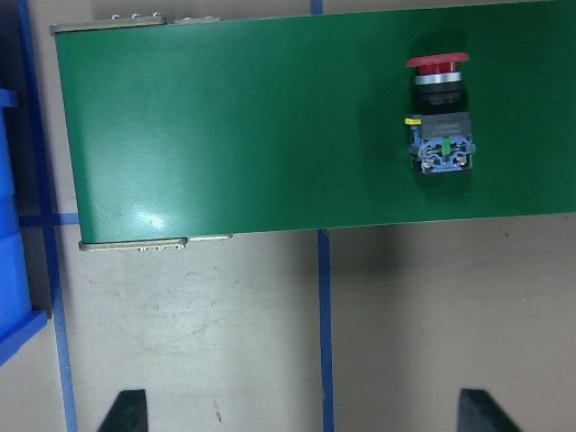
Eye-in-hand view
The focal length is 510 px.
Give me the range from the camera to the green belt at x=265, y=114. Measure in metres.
0.362
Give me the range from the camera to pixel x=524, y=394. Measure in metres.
0.481
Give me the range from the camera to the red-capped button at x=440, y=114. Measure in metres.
0.351
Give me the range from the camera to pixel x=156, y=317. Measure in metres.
0.454
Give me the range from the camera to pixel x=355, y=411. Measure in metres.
0.477
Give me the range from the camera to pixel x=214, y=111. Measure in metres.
0.360
